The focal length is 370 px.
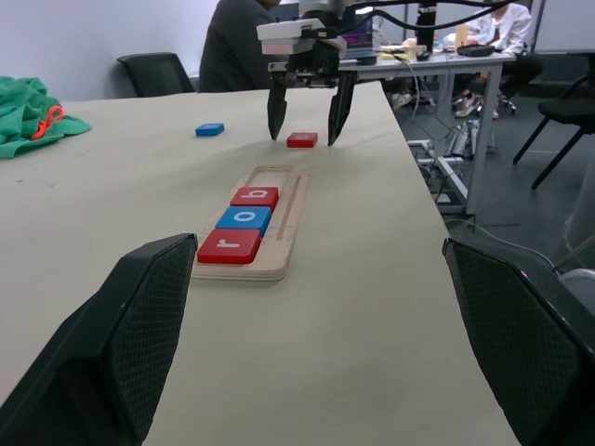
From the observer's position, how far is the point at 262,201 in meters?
0.253

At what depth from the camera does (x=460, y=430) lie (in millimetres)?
95

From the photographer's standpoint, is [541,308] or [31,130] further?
[31,130]

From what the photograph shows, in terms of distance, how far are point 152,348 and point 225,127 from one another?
45.8 cm

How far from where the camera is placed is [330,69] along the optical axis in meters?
0.377

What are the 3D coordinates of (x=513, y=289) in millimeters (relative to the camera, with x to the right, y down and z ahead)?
(42, 12, 70)

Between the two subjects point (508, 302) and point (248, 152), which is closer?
point (508, 302)

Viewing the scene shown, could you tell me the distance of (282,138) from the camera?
0.420 m

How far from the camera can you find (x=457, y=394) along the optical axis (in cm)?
10.6

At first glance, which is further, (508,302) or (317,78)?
(317,78)

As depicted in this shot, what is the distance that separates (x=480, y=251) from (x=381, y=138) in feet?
1.097

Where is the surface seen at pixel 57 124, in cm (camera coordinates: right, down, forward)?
(-34.3, -14.5, 52.2)

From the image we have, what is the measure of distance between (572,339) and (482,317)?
2.4 cm

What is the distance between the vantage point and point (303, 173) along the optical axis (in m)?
0.312

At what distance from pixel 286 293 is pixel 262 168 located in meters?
0.172

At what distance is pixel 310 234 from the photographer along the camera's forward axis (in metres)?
0.235

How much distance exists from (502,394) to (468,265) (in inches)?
1.13

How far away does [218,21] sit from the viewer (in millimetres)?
939

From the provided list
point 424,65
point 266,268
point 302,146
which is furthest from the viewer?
point 424,65

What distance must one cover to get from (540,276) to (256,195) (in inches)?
8.30

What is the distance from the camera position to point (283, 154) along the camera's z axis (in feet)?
1.228

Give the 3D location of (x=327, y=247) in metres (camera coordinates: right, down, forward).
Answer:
(0.019, 0.013, 0.220)

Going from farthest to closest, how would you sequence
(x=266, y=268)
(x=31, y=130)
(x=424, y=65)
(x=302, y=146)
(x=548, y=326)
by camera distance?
(x=424, y=65) → (x=31, y=130) → (x=302, y=146) → (x=266, y=268) → (x=548, y=326)
